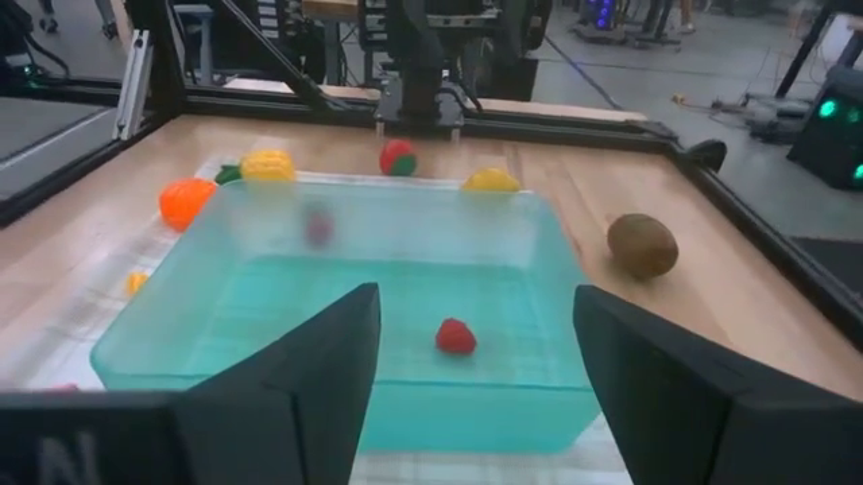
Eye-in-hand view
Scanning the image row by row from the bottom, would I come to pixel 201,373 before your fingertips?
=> yes
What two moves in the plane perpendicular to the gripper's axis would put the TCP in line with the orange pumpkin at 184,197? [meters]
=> left 0.222 m; down 0.040 m
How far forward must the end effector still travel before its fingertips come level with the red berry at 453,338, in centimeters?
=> 15.3 cm
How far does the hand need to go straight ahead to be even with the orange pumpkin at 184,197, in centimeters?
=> 26.8 cm
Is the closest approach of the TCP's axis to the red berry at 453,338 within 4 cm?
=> no
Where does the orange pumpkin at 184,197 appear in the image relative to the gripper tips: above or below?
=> above
